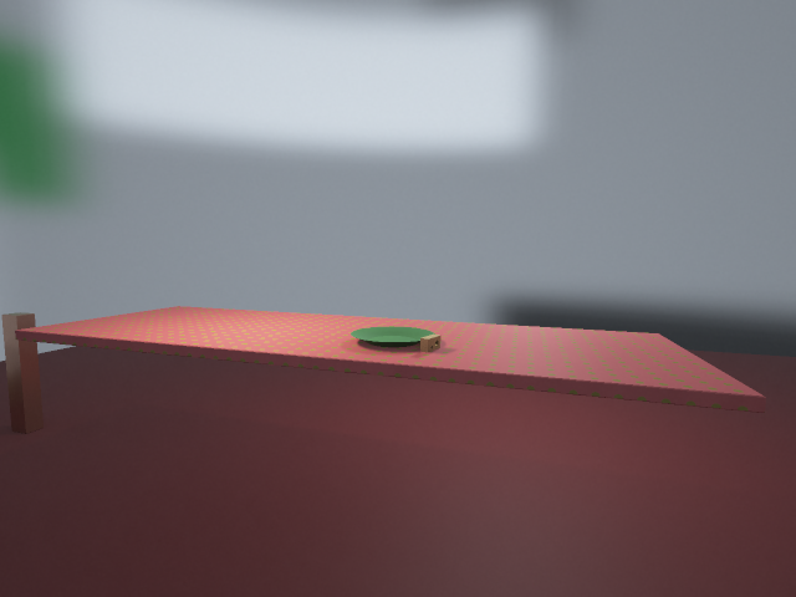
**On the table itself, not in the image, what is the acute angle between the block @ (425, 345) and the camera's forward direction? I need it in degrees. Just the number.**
34

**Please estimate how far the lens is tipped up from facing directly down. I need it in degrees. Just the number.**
84

